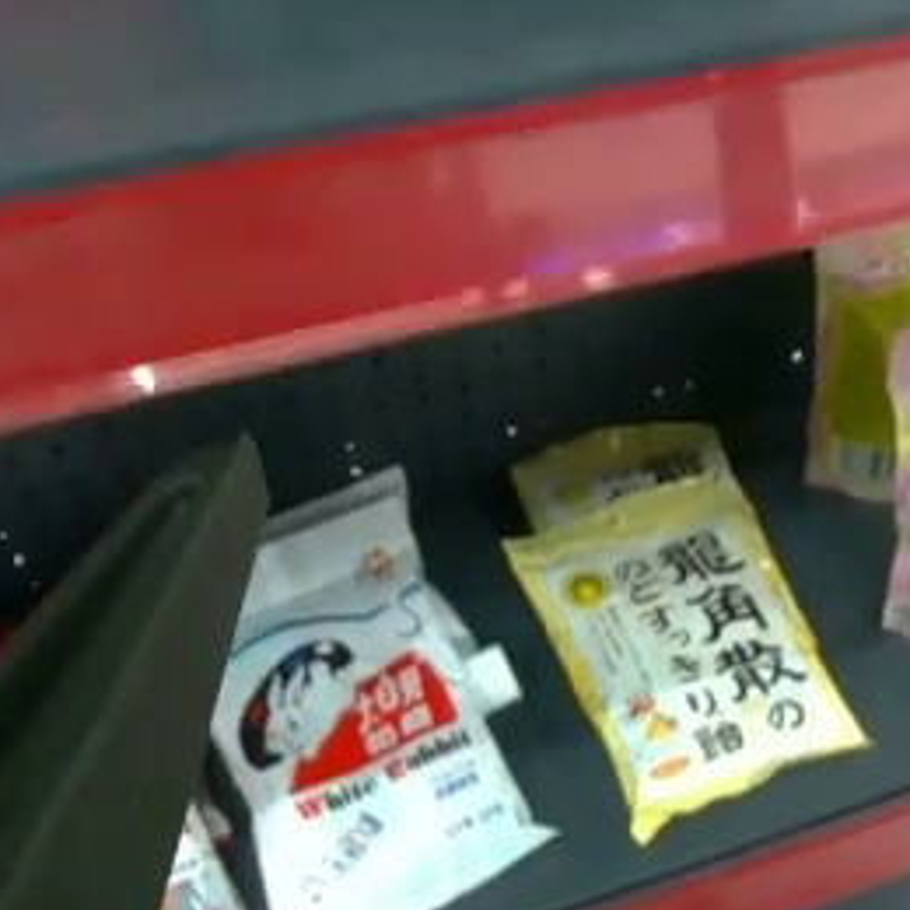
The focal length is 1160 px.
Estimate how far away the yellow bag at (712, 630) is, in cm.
64.2
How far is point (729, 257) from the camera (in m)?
0.251
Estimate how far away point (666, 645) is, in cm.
61.0
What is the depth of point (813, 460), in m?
0.709
